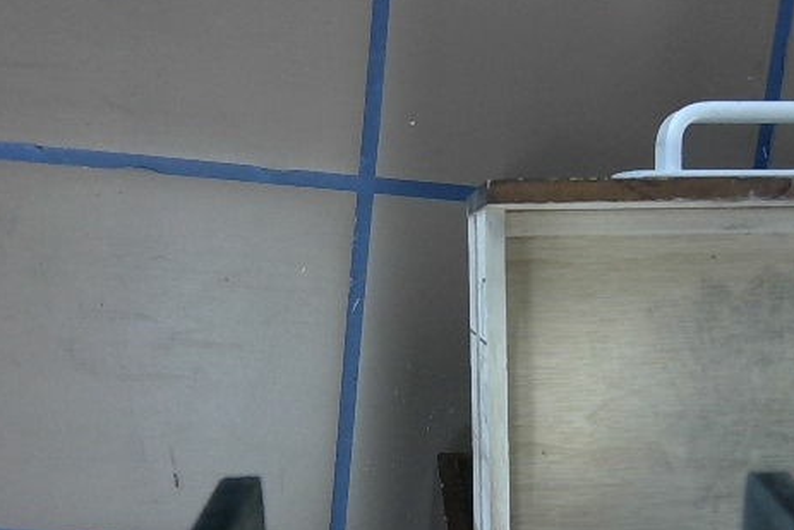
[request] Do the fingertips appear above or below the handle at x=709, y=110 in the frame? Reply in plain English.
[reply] In the frame, the fingertips are below the handle at x=709, y=110.
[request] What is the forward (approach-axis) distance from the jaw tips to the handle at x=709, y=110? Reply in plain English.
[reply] The handle at x=709, y=110 is 20.4 centimetres ahead.
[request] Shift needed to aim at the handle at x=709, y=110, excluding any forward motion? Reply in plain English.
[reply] Adjust 9.6 centimetres right and 7.4 centimetres up.
